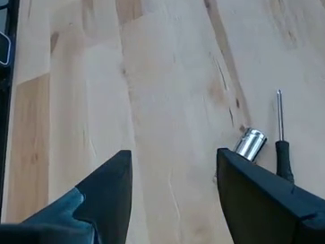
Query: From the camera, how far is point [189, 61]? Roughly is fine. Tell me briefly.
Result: That's 0.26 m.
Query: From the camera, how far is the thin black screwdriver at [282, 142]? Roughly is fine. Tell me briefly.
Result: That's 0.20 m.
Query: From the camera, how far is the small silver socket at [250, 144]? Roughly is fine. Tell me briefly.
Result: That's 0.21 m.
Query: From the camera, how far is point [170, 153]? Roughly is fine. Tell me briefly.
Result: That's 0.23 m.
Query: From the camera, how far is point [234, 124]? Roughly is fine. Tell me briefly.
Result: That's 0.22 m.
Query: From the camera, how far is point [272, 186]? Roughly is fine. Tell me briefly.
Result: That's 0.08 m.
